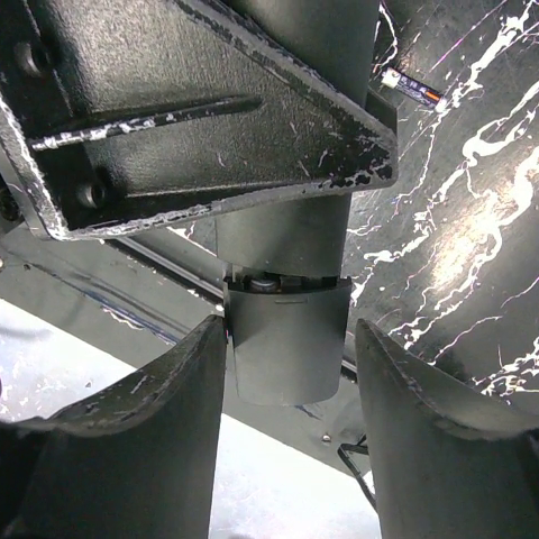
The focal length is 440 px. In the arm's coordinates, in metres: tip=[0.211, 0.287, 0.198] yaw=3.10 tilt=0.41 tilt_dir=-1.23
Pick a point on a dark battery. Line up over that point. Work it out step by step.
Dark battery: pixel (413, 89)
Where the gripper would land: (292, 331)
Error right in the image ≈ 0.046 m
Error up in the image ≈ 0.061 m
Image right, in the arm's axes = (cos(yaw), sin(yaw)) = (cos(3.10), sin(3.10)) = (-0.999, 0.042)
Image up, in the arm's axes = (-sin(yaw), cos(yaw)) = (-0.042, -0.999)
Move = error right * image right + error up * image up = 0.046 * (-0.999, 0.042) + 0.061 * (-0.042, -0.999) = (-0.049, -0.059) m
Target = tip + move = (0.211, 0.287) + (-0.049, -0.059) = (0.162, 0.228) m
Distance to move = sqrt((-0.049)^2 + (-0.059)^2) = 0.077 m
Lined up before moving (within 0.02 m)? 0.077 >= 0.02, so no
